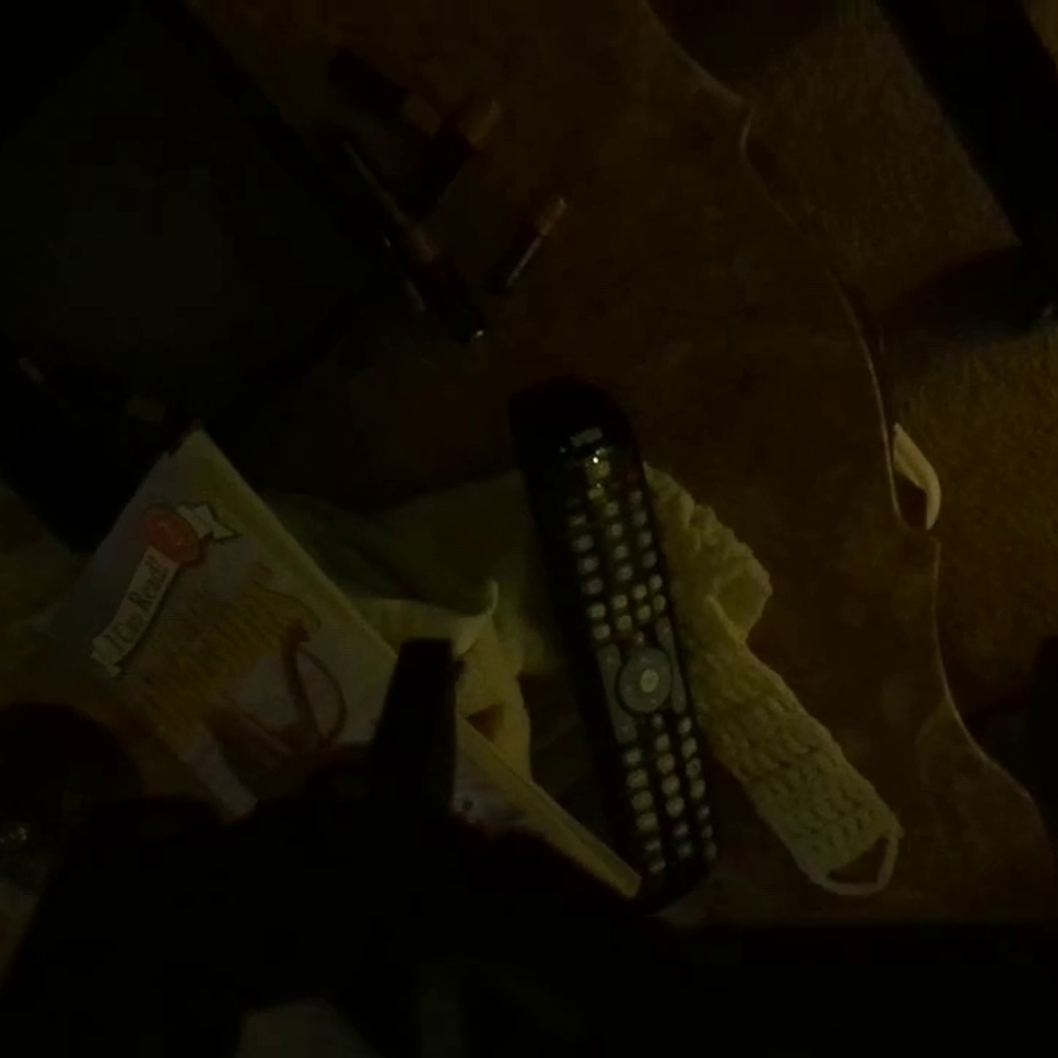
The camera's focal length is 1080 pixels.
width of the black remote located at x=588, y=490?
About 4.3 cm across.
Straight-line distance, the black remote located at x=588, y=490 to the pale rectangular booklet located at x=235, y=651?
They're about 14.8 cm apart.
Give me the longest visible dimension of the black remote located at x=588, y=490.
It's about 20.7 cm long.
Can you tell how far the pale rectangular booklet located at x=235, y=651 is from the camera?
It's 41.1 cm away.
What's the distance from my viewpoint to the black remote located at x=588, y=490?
That's 38.9 cm.
